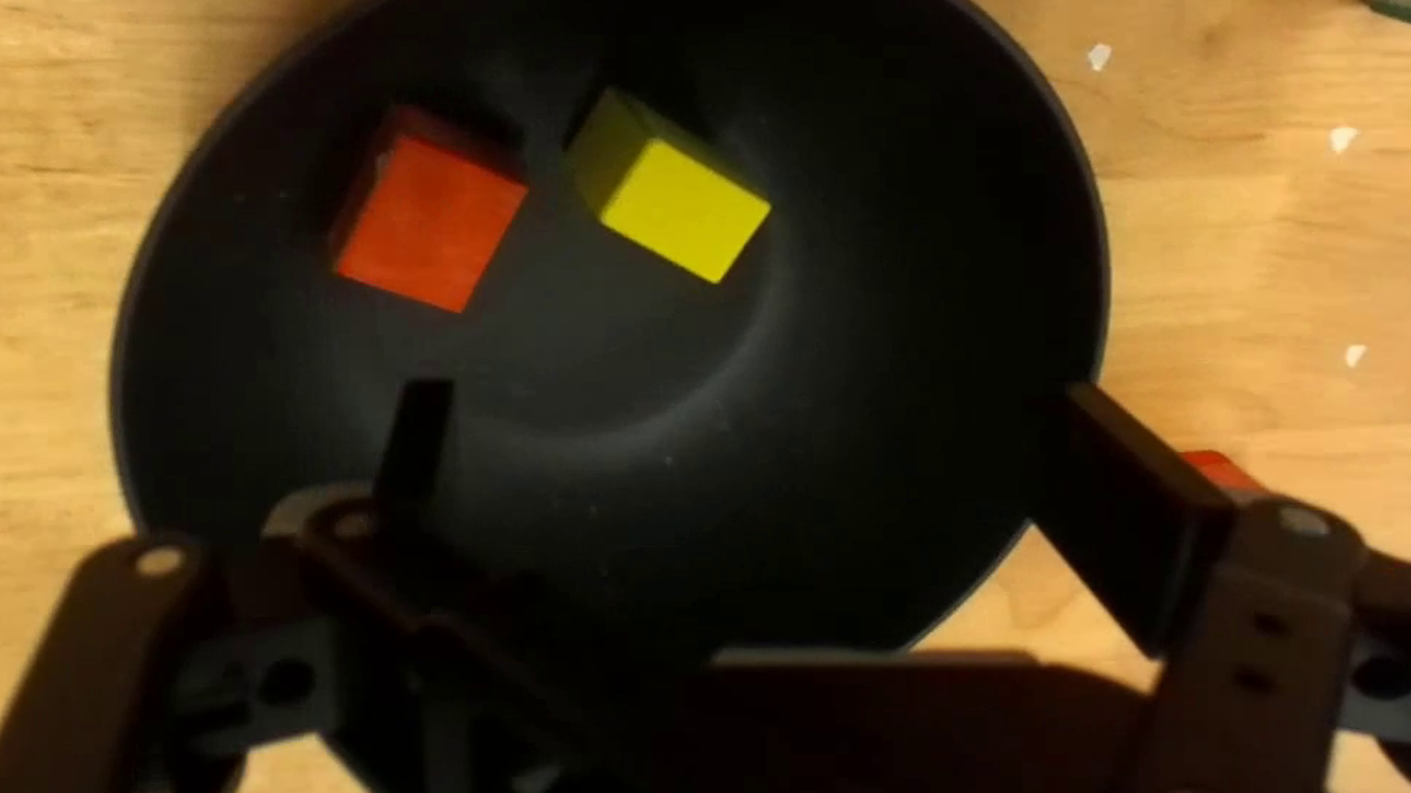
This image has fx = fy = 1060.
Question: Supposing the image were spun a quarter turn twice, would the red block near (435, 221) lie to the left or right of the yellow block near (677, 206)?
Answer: right

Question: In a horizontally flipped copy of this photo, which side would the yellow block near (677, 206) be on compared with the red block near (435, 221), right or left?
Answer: left

